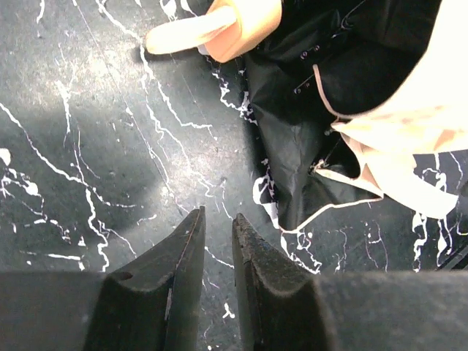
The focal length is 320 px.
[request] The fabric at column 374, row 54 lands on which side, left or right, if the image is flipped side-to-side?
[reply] left
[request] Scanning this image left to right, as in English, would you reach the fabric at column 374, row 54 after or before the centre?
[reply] after
